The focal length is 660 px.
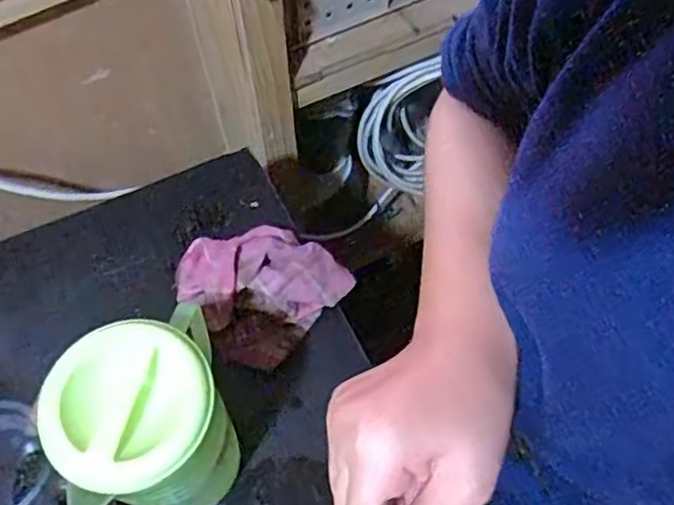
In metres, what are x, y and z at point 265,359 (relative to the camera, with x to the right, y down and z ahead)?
(-0.069, 0.104, 0.633)

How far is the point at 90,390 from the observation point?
41.4cm

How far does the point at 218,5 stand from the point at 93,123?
0.206 m

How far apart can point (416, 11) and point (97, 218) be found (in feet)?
1.679

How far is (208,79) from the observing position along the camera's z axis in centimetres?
83.2

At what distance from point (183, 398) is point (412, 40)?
2.176 feet

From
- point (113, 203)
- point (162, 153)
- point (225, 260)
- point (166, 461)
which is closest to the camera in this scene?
point (166, 461)

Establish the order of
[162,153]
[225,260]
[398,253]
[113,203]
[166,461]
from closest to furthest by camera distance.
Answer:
[166,461] → [225,260] → [113,203] → [162,153] → [398,253]

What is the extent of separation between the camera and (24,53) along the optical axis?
660 mm

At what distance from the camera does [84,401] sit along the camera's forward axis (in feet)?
1.348

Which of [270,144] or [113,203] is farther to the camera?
[270,144]

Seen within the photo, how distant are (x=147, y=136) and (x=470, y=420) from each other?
0.679m

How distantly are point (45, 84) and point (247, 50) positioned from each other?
22.4 cm

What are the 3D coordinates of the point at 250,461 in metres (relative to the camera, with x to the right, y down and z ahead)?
(-0.080, 0.191, 0.600)

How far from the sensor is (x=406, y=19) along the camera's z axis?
91.0 centimetres

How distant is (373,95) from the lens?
3.385ft

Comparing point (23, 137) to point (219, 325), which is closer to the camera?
point (219, 325)

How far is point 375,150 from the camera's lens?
1.078 meters

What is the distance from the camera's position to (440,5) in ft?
2.984

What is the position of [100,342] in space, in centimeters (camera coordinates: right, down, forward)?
(-15.4, 5.8, 42.7)

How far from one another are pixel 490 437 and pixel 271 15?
0.590m

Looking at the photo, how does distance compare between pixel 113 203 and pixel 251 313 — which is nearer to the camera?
pixel 251 313

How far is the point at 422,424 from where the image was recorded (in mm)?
268
